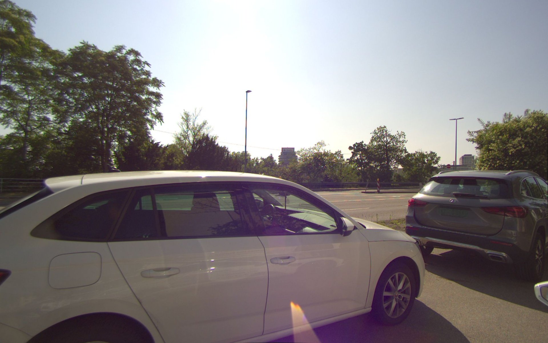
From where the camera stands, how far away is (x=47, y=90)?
26747 millimetres

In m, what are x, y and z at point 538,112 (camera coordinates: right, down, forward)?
(10.16, -2.27, 10.88)

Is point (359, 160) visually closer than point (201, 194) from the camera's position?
No

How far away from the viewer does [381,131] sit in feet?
163

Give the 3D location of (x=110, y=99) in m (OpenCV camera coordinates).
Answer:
(-13.57, -5.84, 23.09)

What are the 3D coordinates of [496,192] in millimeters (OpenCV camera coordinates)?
(3272, 271, 4175)

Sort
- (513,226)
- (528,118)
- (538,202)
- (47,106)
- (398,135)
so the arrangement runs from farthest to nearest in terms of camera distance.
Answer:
(398,135) > (47,106) > (528,118) > (538,202) > (513,226)

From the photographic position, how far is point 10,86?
81.4ft

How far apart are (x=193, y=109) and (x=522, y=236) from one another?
107 feet

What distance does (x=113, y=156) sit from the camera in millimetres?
31376

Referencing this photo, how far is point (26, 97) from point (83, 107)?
9227 mm

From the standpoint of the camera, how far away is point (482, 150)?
11609mm

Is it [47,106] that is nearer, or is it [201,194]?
[201,194]

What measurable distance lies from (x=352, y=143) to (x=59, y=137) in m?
38.6

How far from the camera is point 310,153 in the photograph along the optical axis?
37.7 meters

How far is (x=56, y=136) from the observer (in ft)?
78.1

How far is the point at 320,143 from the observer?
4611 cm

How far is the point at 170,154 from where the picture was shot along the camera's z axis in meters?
30.0

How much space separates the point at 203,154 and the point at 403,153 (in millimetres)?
37375

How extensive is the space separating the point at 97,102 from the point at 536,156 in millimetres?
32382

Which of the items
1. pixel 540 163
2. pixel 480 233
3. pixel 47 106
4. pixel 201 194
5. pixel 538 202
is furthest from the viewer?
pixel 47 106

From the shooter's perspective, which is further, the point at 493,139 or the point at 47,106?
the point at 47,106

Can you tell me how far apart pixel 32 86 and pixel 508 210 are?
34.9 m
